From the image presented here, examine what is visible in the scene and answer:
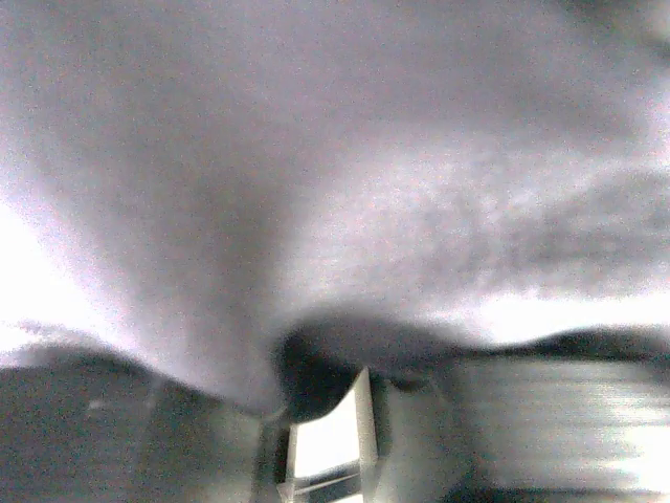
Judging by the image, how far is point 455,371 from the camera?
0.04 metres

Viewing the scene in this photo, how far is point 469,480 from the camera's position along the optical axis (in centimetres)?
2.9

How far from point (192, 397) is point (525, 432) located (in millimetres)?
27

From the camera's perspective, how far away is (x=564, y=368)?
0.113ft

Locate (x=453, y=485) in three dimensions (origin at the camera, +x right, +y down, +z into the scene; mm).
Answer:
(8, 17, 29)

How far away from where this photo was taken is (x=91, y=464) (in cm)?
3.0

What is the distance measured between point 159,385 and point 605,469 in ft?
0.12

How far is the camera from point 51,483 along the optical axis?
0.03 metres

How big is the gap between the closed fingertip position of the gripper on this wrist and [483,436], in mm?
119

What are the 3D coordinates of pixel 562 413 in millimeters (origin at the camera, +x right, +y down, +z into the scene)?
(18, 13, 32)

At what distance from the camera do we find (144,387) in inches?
1.35

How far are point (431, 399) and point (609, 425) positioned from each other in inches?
0.54

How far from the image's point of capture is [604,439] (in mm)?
31

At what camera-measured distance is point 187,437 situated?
0.103 ft

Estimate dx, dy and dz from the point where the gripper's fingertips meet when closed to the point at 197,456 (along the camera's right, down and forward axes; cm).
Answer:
(-0.7, -0.2, -11.8)

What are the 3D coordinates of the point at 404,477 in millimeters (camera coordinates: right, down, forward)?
(6, 21, 39)

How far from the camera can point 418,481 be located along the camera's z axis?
0.03m
